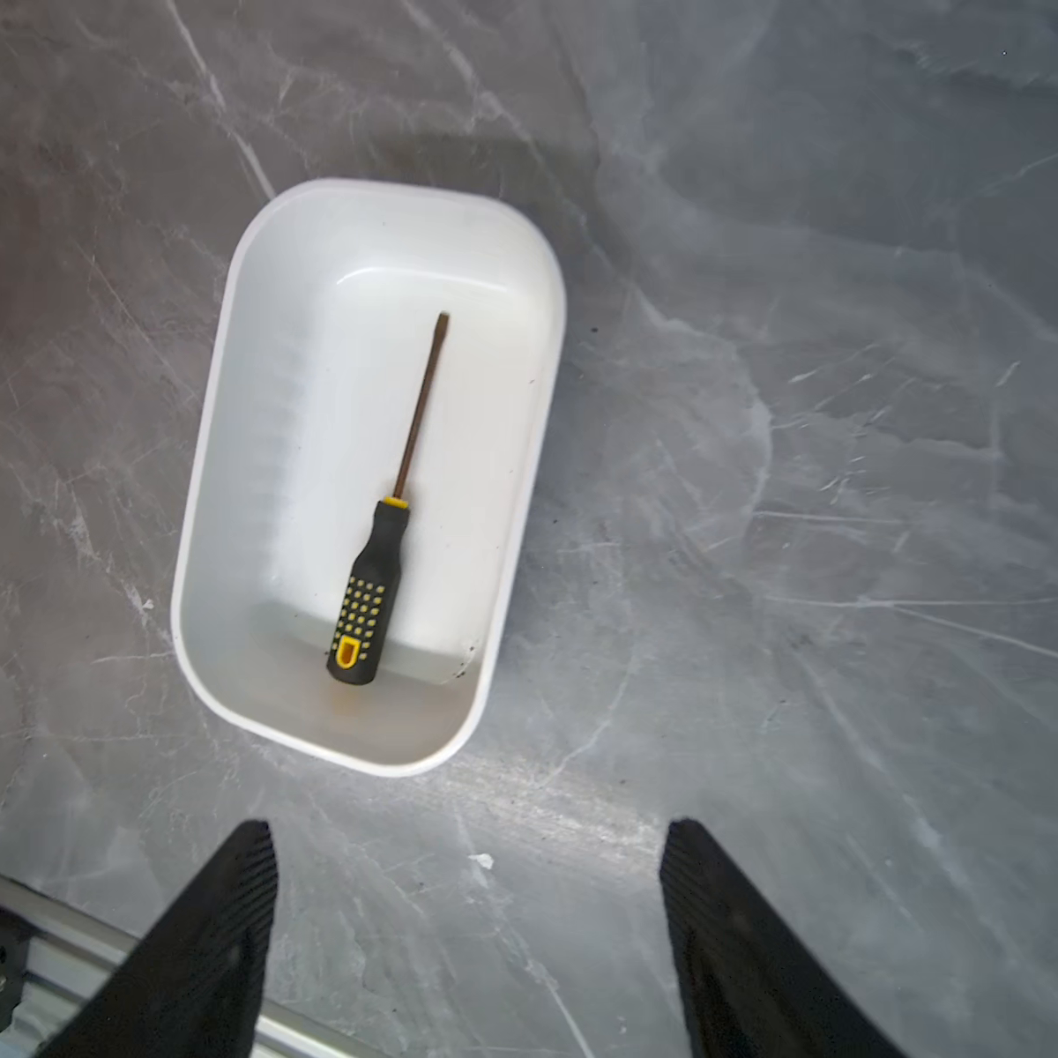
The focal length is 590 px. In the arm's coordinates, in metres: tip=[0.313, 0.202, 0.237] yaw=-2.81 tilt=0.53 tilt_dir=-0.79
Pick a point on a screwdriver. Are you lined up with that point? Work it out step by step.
Screwdriver: pixel (372, 585)
Going straight down, the gripper lands at: (581, 617)
Gap right in the image ≈ -0.105 m
Gap up in the image ≈ 0.016 m
Image right, in the arm's axes = (cos(yaw), sin(yaw)) = (cos(-2.81), sin(-2.81)) = (-0.946, -0.326)
Image up, in the arm's axes = (-sin(yaw), cos(yaw)) = (0.326, -0.946)
Move = gap right × image right + gap up × image up = -0.105 × (-0.946, -0.326) + 0.016 × (0.326, -0.946) = (0.105, 0.019) m
New position = tip + move = (0.313, 0.202) + (0.105, 0.019) = (0.418, 0.221) m
Distance to move = √(0.105² + 0.019²) = 0.107 m
Lined up (within 0.02 m)? 0.107 ≥ 0.02, so no
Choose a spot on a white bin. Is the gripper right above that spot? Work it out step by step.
White bin: pixel (361, 258)
Going straight down, the gripper lands at: (581, 617)
Gap right in the image ≈ -0.117 m
Gap up in the image ≈ 0.180 m
Image right, in the arm's axes = (cos(yaw), sin(yaw)) = (cos(-2.81), sin(-2.81)) = (-0.946, -0.326)
Image up, in the arm's axes = (-sin(yaw), cos(yaw)) = (0.326, -0.946)
Move = gap right × image right + gap up × image up = -0.117 × (-0.946, -0.326) + 0.180 × (0.326, -0.946) = (0.169, -0.132) m
New position = tip + move = (0.313, 0.202) + (0.169, -0.132) = (0.482, 0.070) m
Distance to move = √(0.169² + (-0.132)²) = 0.214 m
Lined up (within 0.02 m)? 0.214 ≥ 0.02, so no
